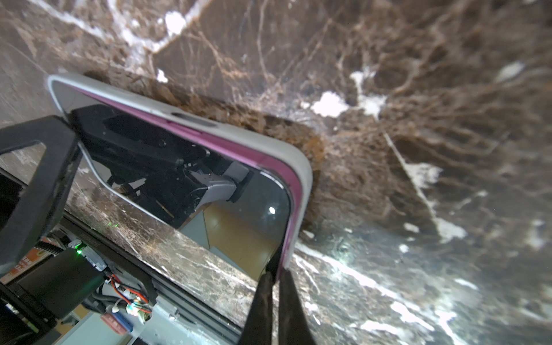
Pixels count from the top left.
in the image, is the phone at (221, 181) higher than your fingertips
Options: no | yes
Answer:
yes
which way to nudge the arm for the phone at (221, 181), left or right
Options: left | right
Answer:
left
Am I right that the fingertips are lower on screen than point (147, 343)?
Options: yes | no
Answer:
no
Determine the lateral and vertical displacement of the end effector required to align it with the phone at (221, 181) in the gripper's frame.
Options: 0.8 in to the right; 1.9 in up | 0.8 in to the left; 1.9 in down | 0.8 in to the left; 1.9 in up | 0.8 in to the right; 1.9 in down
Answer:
0.8 in to the left; 1.9 in up
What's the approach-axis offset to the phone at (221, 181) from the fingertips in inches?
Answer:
0.3 in.
